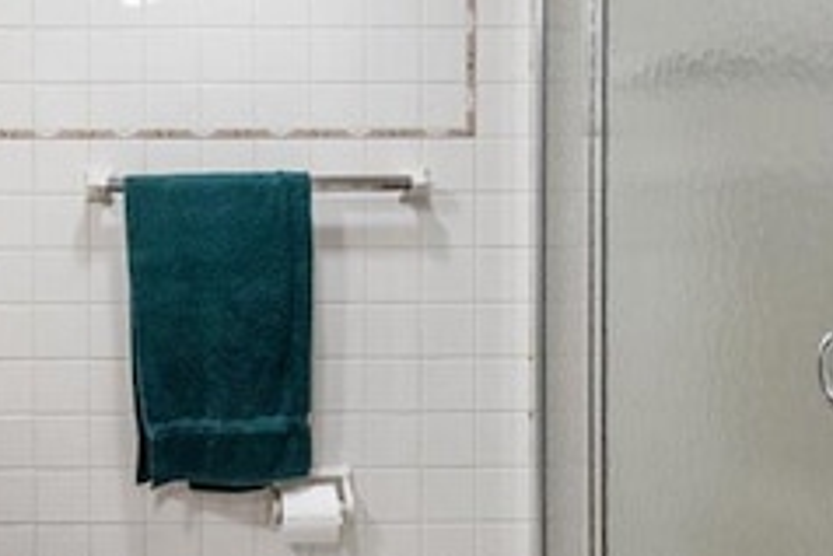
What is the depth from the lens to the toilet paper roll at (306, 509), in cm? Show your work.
Edge pixels: (275, 513), (344, 513)
Physical size across the line of sight: about 12.9 cm
Size in pixels = 344 - 275 = 69 px
Focal length: about 980 px
Distance = focal length * physical size / size in pixels = 980 * 12.9 / 69 = 183.2 cm
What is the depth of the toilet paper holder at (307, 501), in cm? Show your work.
Edge pixels: (273, 498), (356, 498)
Physical size across the line of sight: about 15.9 cm
Size in pixels = 356 - 273 = 83 px
Distance = focal length * physical size / size in pixels = 980 * 15.9 / 83 = 187.7 cm
